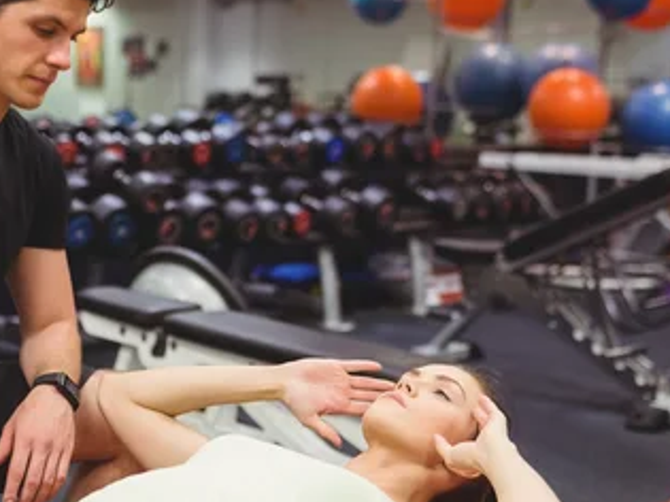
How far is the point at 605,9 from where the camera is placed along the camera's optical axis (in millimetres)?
6281

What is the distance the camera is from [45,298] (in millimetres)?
1746

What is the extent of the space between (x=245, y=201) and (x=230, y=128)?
42 cm

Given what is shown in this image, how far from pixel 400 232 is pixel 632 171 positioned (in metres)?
1.62

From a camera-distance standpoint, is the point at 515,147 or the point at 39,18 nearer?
the point at 39,18

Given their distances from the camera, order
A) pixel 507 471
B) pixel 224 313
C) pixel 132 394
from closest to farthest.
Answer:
pixel 507 471, pixel 132 394, pixel 224 313

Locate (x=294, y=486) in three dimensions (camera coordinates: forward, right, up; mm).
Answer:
(1294, -47, -277)

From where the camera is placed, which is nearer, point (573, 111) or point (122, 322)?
point (122, 322)

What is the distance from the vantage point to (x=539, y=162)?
6.87 metres

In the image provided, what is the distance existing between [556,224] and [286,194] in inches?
68.0

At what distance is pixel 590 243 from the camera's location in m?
4.13

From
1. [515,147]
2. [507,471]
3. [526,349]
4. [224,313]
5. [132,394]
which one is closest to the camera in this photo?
[507,471]

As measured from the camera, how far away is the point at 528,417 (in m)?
4.00

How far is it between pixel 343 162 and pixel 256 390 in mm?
4290

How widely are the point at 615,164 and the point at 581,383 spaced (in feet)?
7.60

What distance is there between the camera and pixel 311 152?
5.65 meters

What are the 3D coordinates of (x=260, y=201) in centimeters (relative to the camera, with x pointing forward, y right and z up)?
(518, -35, 23)

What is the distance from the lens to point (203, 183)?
5.17m

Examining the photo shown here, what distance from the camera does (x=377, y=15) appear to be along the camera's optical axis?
6.74 m

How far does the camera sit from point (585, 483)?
326cm

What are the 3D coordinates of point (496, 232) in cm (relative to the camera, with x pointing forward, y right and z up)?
(652, 93, 10)

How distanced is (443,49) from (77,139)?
644 cm

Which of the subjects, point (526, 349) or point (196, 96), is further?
point (196, 96)
